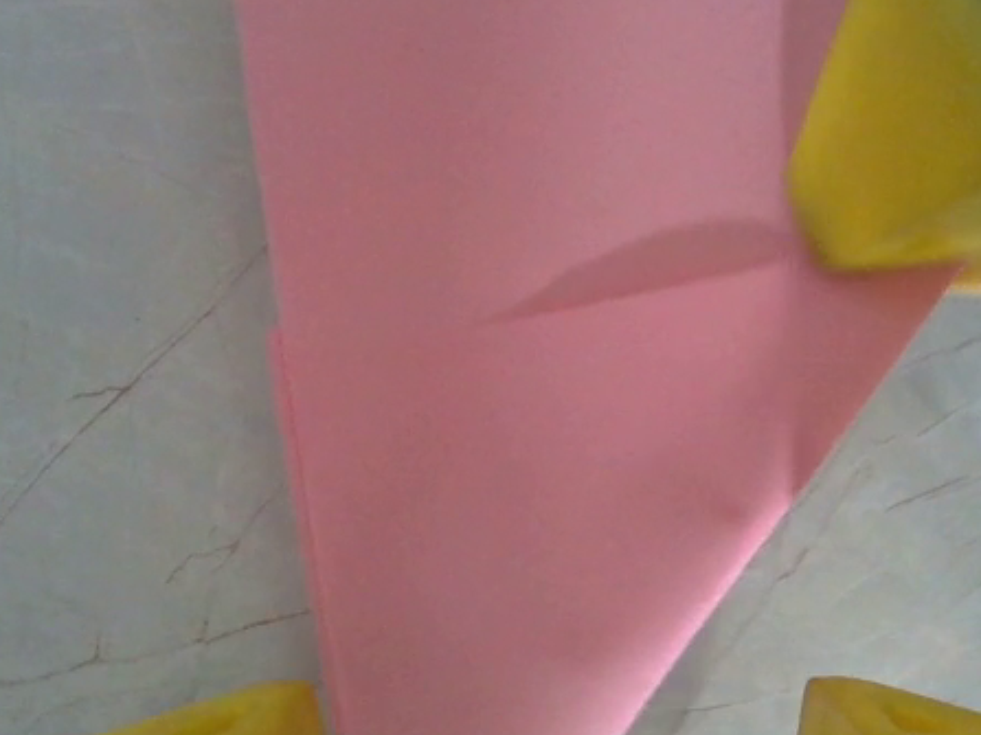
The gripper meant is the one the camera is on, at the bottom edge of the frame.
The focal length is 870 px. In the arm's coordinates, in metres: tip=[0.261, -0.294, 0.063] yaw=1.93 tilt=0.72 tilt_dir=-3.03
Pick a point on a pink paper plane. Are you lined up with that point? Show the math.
Pink paper plane: at (521, 424)
Where the gripper would land, going straight down: (510, 700)
Error right in the image ≈ 0.001 m
Error up in the image ≈ 0.039 m
Image right, in the arm's axes = (cos(yaw), sin(yaw)) = (cos(1.93), sin(1.93)) = (-0.352, 0.936)
Image up, in the arm's axes = (-sin(yaw), cos(yaw)) = (-0.936, -0.352)
Move = error right × image right + error up × image up = 0.001 × (-0.352, 0.936) + 0.039 × (-0.936, -0.352) = (-0.037, -0.013) m
Goal = tip + move = (0.261, -0.294) + (-0.037, -0.013) = (0.224, -0.307) m
Distance to move = √((-0.037)² + (-0.013)²) = 0.039 m
Lined up (within 0.02 m)? 0.039 ≥ 0.02, so no
